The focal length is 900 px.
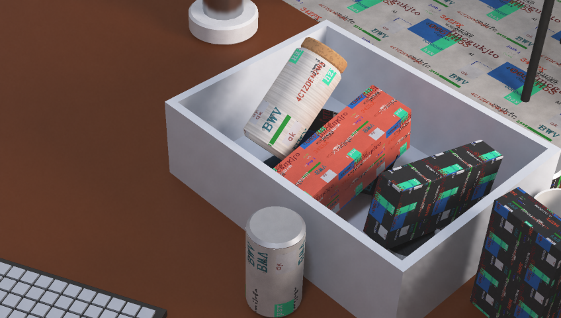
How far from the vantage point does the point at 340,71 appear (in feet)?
3.644

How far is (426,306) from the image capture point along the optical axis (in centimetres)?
104.2

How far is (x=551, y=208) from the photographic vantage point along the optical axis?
1.132 metres

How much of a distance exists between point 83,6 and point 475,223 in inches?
33.39

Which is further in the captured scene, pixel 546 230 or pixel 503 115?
pixel 503 115

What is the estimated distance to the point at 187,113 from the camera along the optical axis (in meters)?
1.142

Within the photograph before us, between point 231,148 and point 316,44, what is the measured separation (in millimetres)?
161

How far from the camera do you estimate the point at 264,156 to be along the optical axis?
4.145 feet

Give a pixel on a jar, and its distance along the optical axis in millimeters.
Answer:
[296, 98], 1085 millimeters

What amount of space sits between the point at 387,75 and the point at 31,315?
0.574 m

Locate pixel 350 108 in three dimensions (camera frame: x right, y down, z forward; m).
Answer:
(0.088, -0.063, 1.123)

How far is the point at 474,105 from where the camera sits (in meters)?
1.170

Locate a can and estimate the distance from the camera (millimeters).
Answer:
[274, 261], 982 millimeters

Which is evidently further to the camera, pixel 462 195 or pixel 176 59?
pixel 176 59

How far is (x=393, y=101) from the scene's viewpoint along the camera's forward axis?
112.4 cm

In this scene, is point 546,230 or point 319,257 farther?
point 319,257

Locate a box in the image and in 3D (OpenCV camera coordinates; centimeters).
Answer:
[350, 149], at (8.4, -1.2, 108.4)

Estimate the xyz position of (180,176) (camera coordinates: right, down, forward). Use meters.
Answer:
(-0.135, 0.024, 1.221)

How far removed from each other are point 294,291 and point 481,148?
293mm

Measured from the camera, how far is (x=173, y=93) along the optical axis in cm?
137.7
